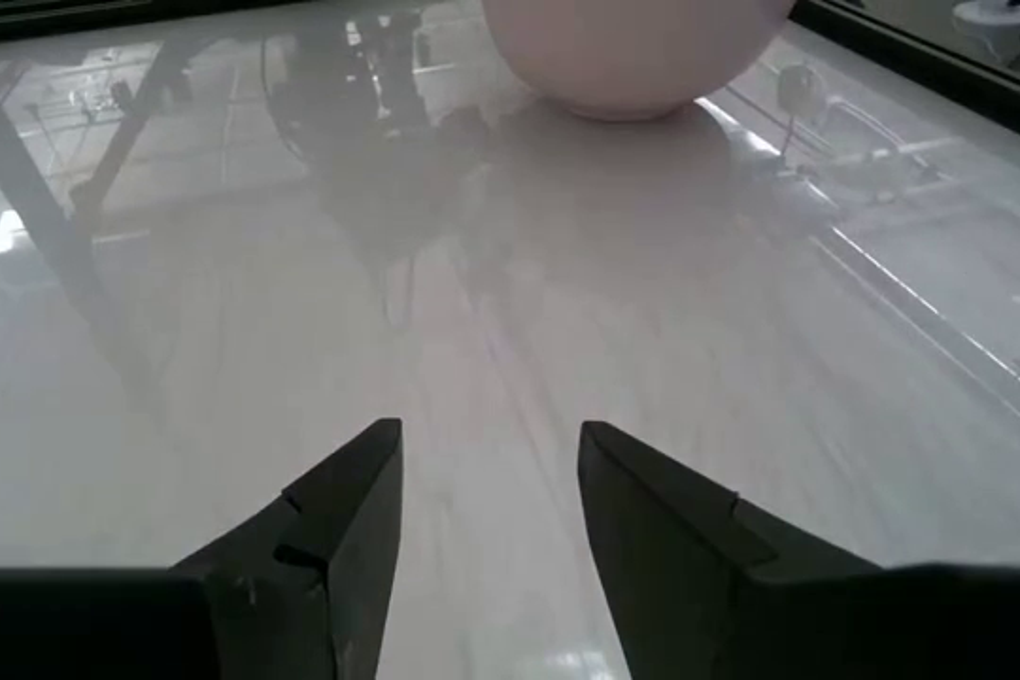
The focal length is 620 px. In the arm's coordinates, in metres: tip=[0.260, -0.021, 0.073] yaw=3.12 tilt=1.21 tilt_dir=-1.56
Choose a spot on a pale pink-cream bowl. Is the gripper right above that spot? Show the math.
Pale pink-cream bowl: pixel (622, 57)
Spot straight below the gripper: (488, 634)
Error right in the picture ≈ 0.090 m
Error up in the picture ≈ 0.261 m
Picture right, in the arm's axes = (cos(yaw), sin(yaw)) = (cos(3.12), sin(3.12)) = (-1.000, 0.022)
Picture up, in the arm's axes = (-sin(yaw), cos(yaw)) = (-0.022, -1.000)
Move = error right * picture right + error up * picture up = 0.090 * (-1.000, 0.022) + 0.261 * (-0.022, -1.000) = (-0.096, -0.259) m
Goal = tip + move = (0.260, -0.021) + (-0.096, -0.259) = (0.164, -0.280) m
Length of the move = sqrt((-0.096)^2 + (-0.259)^2) = 0.276 m
Lined up (within 0.02 m)? 0.276 >= 0.02, so no
